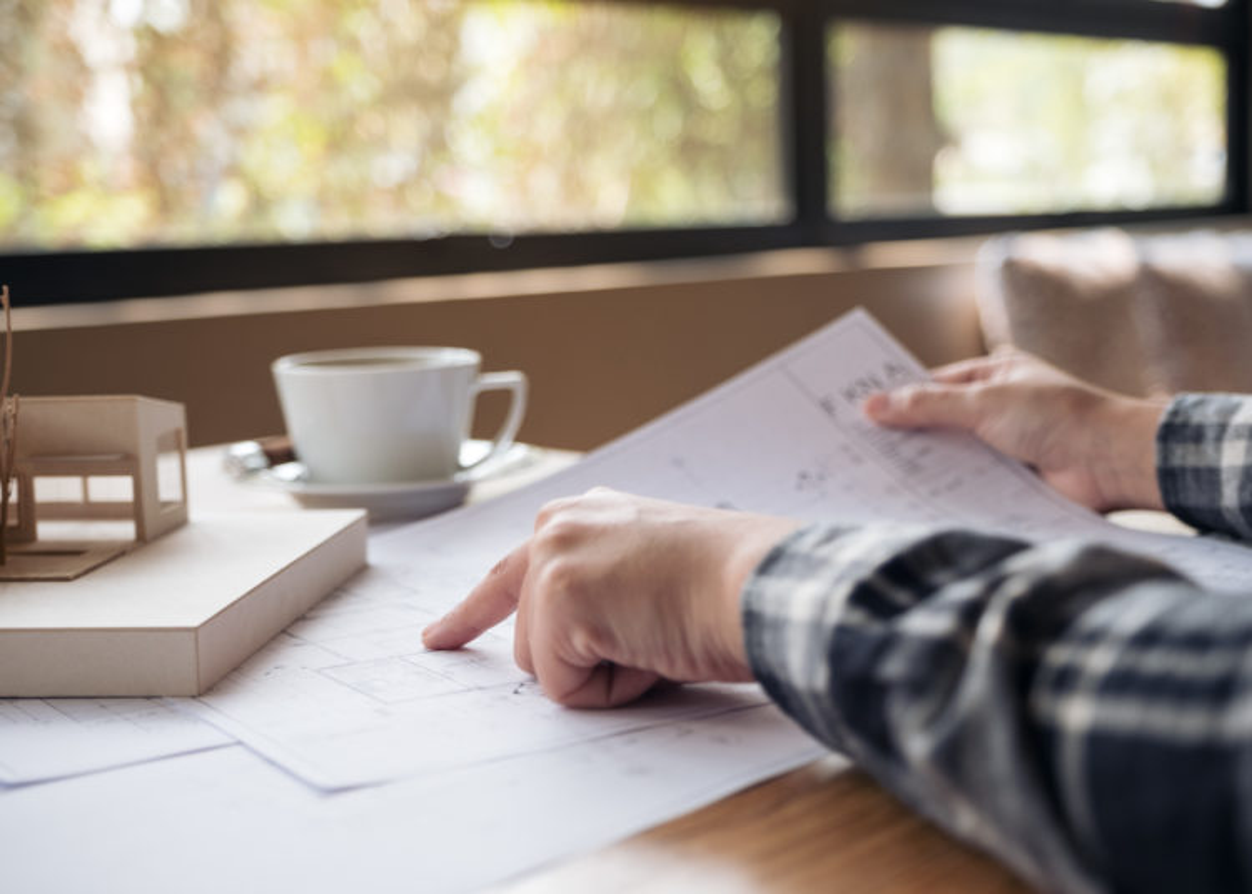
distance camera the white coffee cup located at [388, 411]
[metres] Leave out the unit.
0.953
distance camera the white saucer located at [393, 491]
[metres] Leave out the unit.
0.930
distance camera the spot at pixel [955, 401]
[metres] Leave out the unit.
0.960
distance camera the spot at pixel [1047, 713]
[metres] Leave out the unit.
0.557
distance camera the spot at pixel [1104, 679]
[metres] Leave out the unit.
0.554
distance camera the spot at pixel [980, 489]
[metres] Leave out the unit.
0.927
